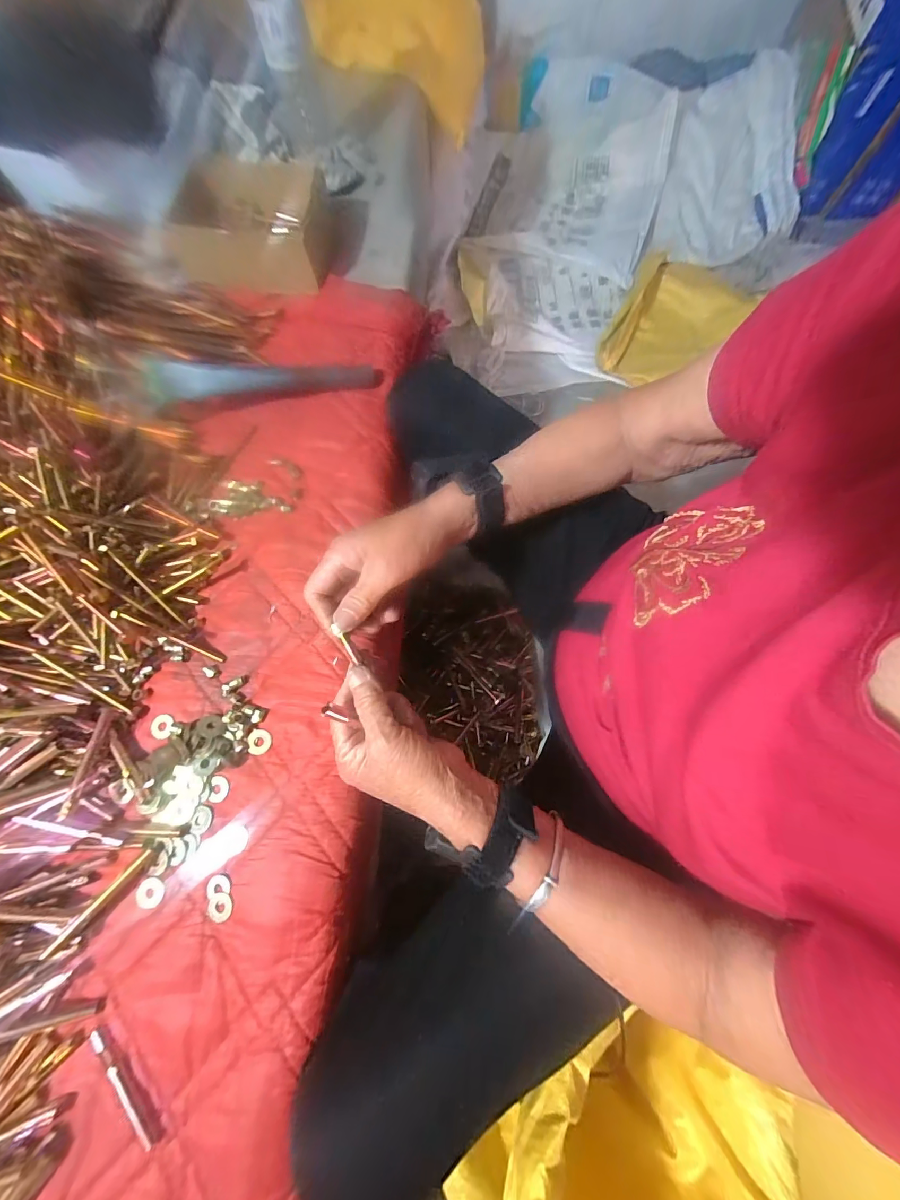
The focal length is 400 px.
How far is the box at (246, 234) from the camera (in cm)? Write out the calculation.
Endpoints: (161, 231), (333, 231)
Physical span ≈ 23.0 cm
Span in pixels = 333 − 161 = 172 px
Depth = focal length × physical span / span in pixels = 400 × 23.0 / 172 = 53.5 cm
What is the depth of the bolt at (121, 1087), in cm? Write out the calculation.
Endpoints: (96, 1025), (157, 1144)
Physical span ≈ 9.9 cm
Span in pixels = √((157 − 96)² + (1144 − 1025)²) = 134 px
Depth = focal length × physical span / span in pixels = 400 × 9.9 / 134 = 29.6 cm
